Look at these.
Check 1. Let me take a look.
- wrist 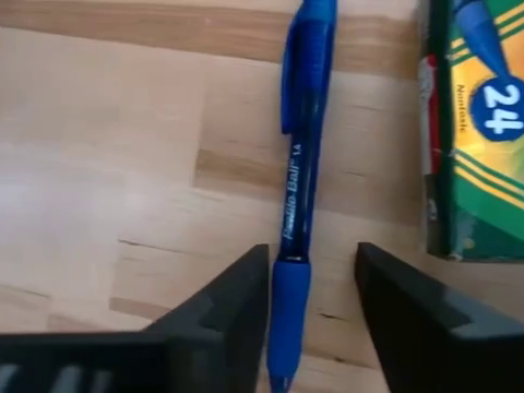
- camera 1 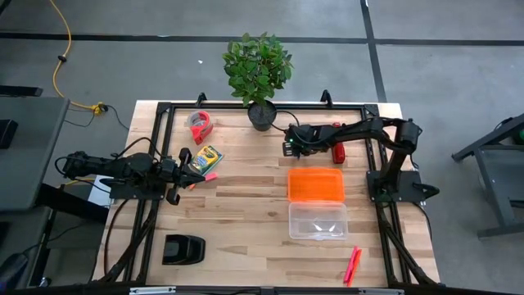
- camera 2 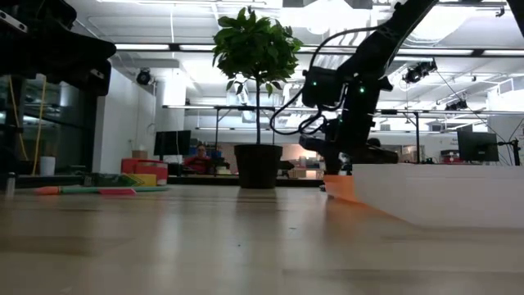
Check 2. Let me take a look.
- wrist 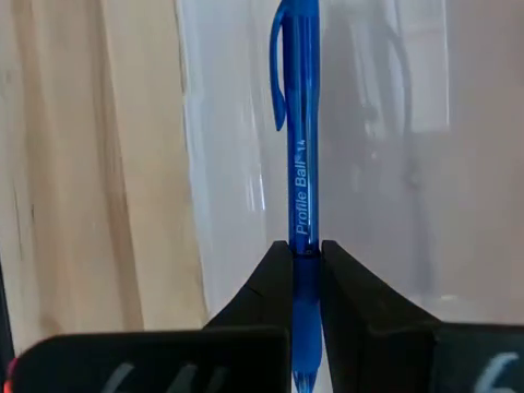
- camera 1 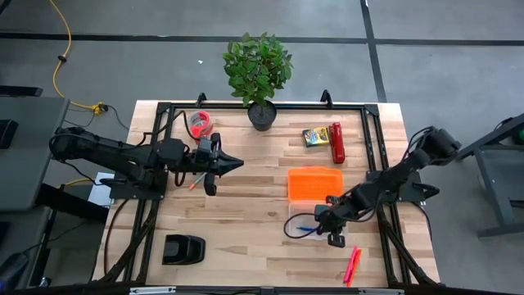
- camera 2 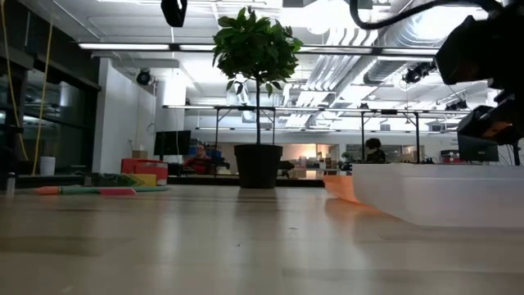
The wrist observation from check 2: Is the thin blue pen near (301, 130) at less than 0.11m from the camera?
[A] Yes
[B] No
[A] Yes
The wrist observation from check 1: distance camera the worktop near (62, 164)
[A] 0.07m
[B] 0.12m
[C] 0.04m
[B] 0.12m
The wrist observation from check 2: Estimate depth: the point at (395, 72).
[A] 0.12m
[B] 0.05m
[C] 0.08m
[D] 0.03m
[A] 0.12m
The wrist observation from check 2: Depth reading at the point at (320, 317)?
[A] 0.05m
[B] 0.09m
[B] 0.09m
